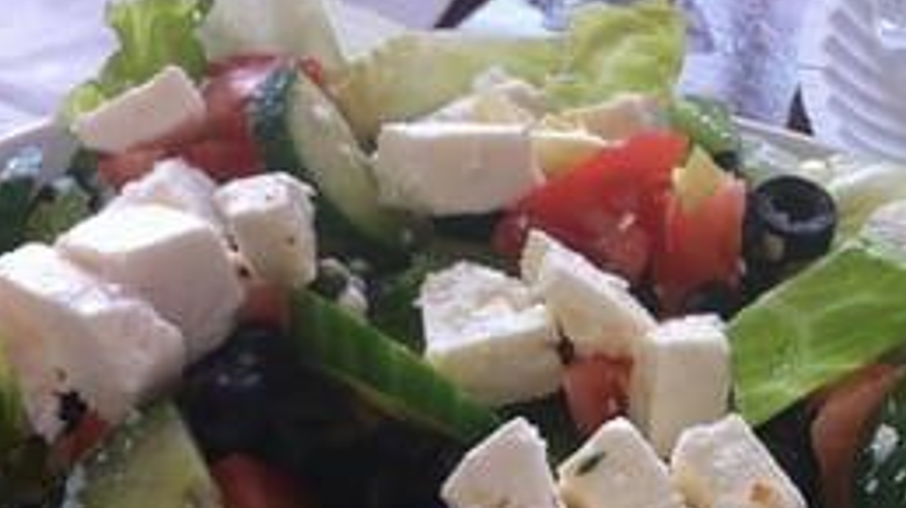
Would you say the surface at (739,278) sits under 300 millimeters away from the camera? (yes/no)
No.
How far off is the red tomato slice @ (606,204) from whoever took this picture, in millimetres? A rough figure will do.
508 millimeters or so.
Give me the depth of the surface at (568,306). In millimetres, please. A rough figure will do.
Roughly 479 millimeters.
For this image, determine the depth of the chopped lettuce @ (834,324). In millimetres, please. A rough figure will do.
Maybe 491 millimeters.
